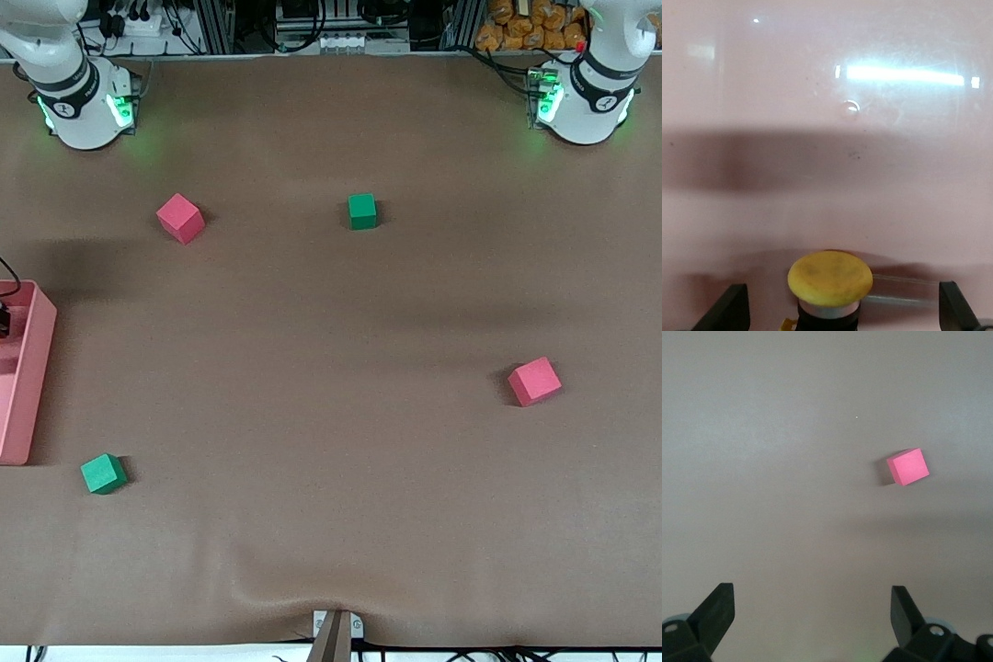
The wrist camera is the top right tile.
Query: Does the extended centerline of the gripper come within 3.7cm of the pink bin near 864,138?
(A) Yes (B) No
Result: (B)
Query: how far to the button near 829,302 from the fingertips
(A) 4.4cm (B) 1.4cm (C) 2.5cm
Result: (C)
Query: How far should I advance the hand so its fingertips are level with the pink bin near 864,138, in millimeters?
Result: 8mm
